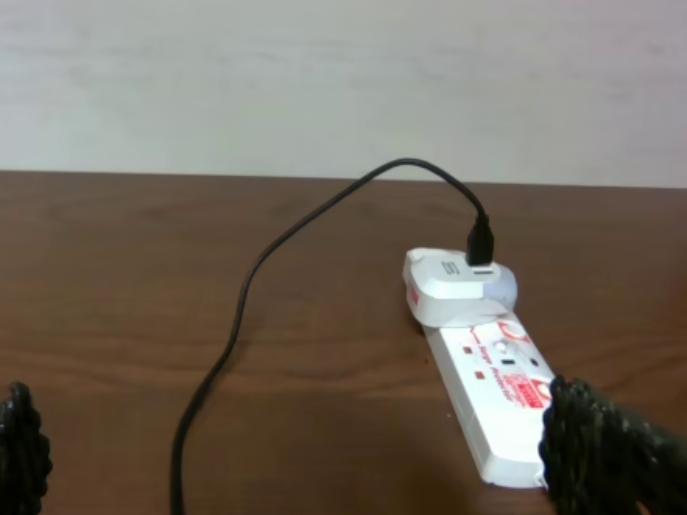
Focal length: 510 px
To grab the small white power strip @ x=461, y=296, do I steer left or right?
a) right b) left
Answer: a
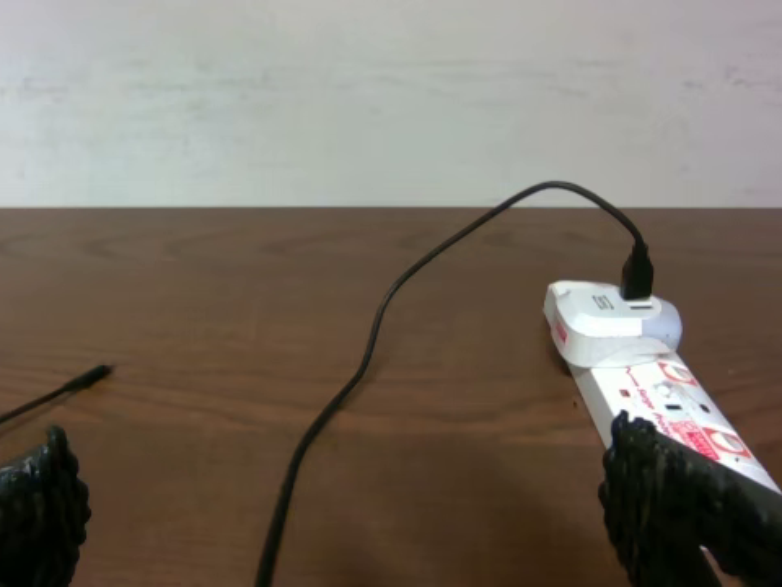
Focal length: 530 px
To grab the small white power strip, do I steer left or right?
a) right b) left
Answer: a
